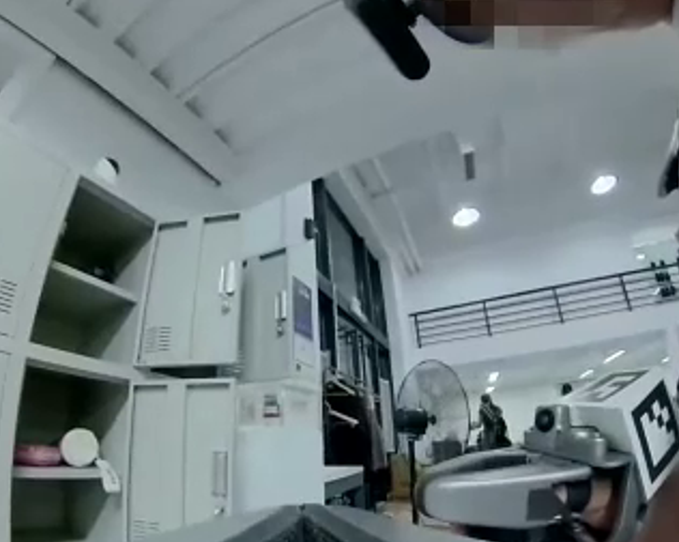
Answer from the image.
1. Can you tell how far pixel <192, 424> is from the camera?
About 0.58 meters.
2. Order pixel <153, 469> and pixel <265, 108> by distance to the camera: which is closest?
Pixel <153, 469>.
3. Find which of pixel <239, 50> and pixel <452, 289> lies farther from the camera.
Pixel <452, 289>.
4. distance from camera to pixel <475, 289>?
About 6.54 meters.
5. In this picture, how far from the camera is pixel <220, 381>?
About 0.62 meters.
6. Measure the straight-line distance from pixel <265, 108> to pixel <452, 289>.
About 5.83 meters.
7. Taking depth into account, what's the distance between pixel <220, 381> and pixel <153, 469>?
About 0.25 meters.
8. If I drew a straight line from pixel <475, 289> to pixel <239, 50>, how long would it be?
About 6.20 meters.
